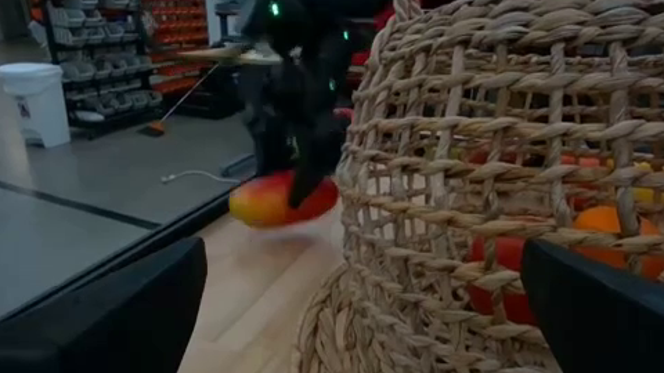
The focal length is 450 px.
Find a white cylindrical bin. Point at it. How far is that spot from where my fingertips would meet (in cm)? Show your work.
Where the fingertips would meet: at (374, 262), depth ≈ 11.0 cm
White cylindrical bin: at (32, 79), depth ≈ 286.2 cm
Forward = object depth − fingertip depth = 286.2 − 11.0 = 275.2 cm
Right of the fingertips ≈ -194.9 cm
Down from the fingertips ≈ -69.7 cm
Distance = √(forward² + right² + down²) = √(275.2² + (-194.9)² + (-69.7)²) = 344.4 cm
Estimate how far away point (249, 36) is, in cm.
45.0
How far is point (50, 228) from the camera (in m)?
2.117
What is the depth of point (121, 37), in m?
3.364
